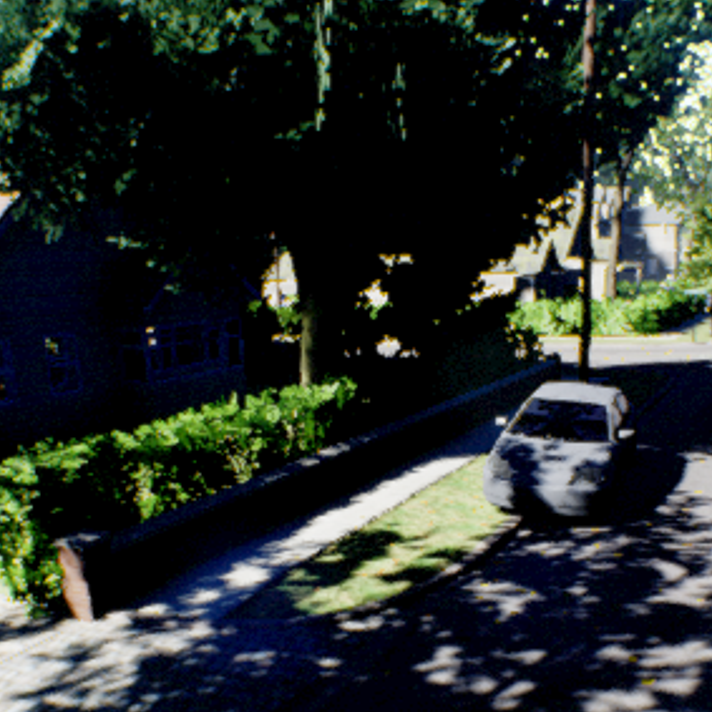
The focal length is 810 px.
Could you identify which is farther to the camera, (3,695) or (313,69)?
(313,69)

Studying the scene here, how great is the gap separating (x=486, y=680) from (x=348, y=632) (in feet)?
5.81

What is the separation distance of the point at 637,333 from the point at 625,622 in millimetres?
33096

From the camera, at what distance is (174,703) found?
7.01 meters

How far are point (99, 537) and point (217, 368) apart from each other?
17.4 metres

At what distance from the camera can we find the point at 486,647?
7791mm

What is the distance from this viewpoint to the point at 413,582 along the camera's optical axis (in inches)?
372

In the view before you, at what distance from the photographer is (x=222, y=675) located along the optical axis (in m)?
7.47

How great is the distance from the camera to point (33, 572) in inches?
360

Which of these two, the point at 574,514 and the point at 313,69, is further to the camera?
the point at 313,69

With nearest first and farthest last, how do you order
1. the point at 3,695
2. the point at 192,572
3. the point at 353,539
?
the point at 3,695
the point at 192,572
the point at 353,539

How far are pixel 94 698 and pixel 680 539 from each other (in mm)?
7818

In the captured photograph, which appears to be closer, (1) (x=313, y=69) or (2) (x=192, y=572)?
(2) (x=192, y=572)

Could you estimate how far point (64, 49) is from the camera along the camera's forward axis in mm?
13477

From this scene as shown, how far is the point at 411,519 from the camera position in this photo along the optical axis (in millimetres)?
11967

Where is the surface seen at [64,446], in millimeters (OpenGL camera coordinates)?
(-3714, -1236, -10393)

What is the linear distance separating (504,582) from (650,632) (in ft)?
6.67

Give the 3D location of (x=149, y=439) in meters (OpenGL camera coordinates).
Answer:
(-2.74, -1.19, -10.84)

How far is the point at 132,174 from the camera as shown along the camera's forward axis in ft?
44.9

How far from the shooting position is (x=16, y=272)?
2033 centimetres

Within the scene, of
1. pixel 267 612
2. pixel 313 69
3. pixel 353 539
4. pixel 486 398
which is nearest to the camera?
pixel 267 612

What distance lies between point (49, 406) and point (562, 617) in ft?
53.0

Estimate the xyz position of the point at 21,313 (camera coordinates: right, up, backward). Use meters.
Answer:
(-8.12, 0.85, -20.39)
